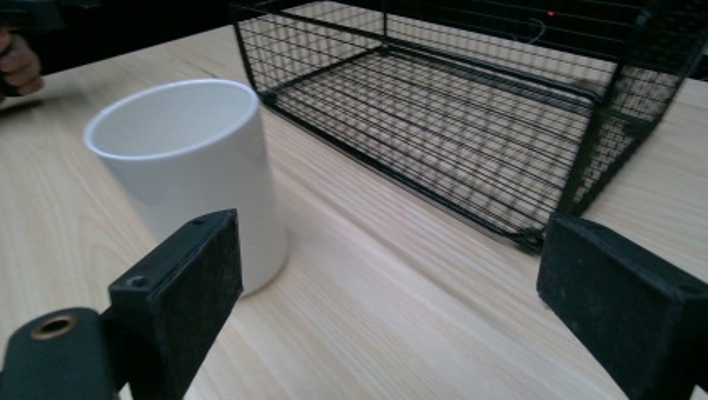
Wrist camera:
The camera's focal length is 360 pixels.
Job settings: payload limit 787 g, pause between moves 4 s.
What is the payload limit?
The payload limit is 787 g.
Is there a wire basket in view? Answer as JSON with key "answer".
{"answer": "yes"}
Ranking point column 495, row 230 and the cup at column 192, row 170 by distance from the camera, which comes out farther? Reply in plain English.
Depth comparison of point column 495, row 230 and the cup at column 192, row 170: the farther is point column 495, row 230.
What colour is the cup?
White
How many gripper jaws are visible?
Two jaws
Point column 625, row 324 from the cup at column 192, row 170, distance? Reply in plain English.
Point column 625, row 324 and the cup at column 192, row 170 are 14.0 cm apart.
